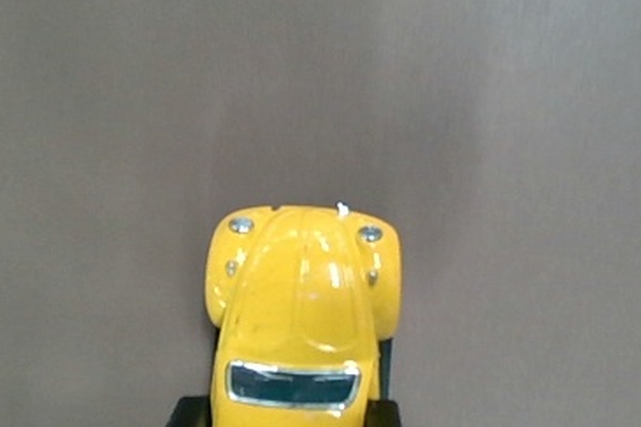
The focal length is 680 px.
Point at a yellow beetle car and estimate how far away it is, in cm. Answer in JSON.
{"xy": [302, 292], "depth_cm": 15.4}
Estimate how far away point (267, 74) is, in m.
0.19
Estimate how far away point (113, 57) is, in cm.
19.2
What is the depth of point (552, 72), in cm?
18.6
